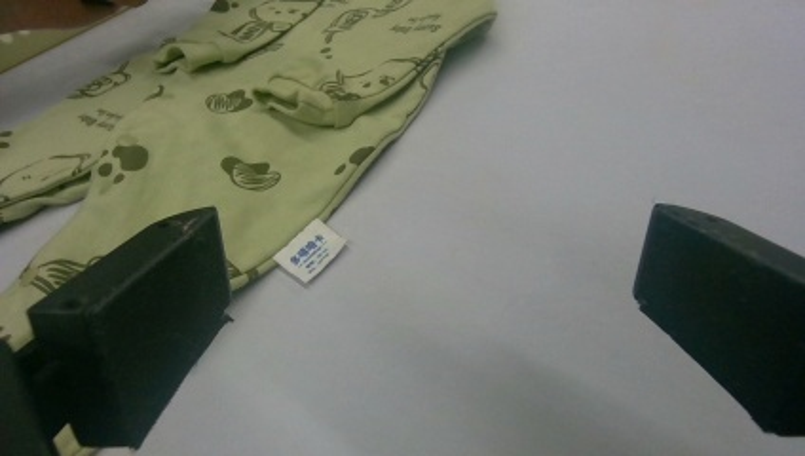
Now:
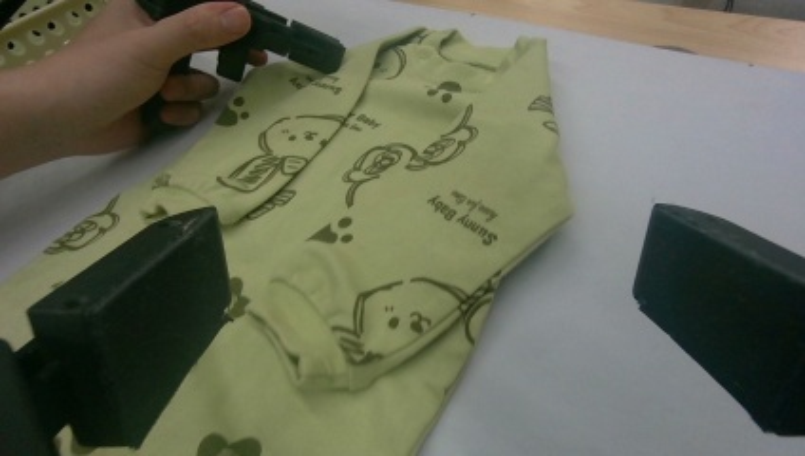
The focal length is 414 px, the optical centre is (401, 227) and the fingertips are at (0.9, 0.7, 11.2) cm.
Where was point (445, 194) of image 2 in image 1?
[402, 22]
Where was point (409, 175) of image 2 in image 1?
[374, 20]
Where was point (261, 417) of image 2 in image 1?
[266, 151]
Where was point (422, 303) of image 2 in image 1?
[388, 71]
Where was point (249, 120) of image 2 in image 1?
[239, 7]
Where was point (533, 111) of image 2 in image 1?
out of view
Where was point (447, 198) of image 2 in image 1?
[404, 23]
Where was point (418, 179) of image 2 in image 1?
[382, 20]
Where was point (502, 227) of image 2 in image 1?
[444, 20]
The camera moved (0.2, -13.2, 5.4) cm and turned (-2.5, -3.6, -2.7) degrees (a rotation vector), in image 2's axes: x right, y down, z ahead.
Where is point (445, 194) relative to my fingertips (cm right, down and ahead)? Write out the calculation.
Match in image 1: (402, 22)
Lens distortion: small
Without the rotation = (402, 22) rotated by (2.5, 3.6, 2.7) degrees = (439, -1)
Parallax in y = -1 - 194 = -195 px
Pixels from centre = -1 - 227 = -228 px
Depth = (focal length * move down - pixels from centre * move ahead) / parallax = (414 * (-13.2) - (-228) * 5.4) / (-195) = (-5464.8 - (-1231.2)) / (-195) = -4233.6 / (-195) = 21.7 cm
Right of the camera = (x - centre x) * depth / focal length = (445 - 401) * 21.7 / 414 = 2.3 cm
Down from the camera = (y - centre y) * depth / focal length = (194 - 227) * 21.7 / 414 = -1.7 cm
Offset = (right, down, depth) - fingertips = (2.3, -1.7, 21.7) - (0.9, 0.7, 11.2) = (1.4, -2.4, 10.5) cm
Between the fingers? no
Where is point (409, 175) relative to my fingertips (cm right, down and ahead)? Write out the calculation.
Match in image 1: (374, 20)
Lens distortion: small
Without the rotation = (374, 20) rotated by (2.5, 3.6, 2.7) degrees = (410, -3)
Parallax in y = -3 - 175 = -178 px
Pixels from centre = -3 - 227 = -230 px
Depth = (focal length * move down - pixels from centre * move ahead) / parallax = (414 * (-13.2) - (-230) * 5.4) / (-178) = (-5464.8 - (-1242)) / (-178) = -4222.8 / (-178) = 23.7 cm
Right of the camera = (x - centre x) * depth / focal length = (409 - 401) * 23.7 / 414 = 0.5 cm
Down from the camera = (y - centre y) * depth / focal length = (175 - 227) * 23.7 / 414 = -3.0 cm
Offset = (right, down, depth) - fingertips = (0.5, -3.0, 23.7) - (0.9, 0.7, 11.2) = (-0.4, -3.7, 12.5) cm
Between the fingers? no
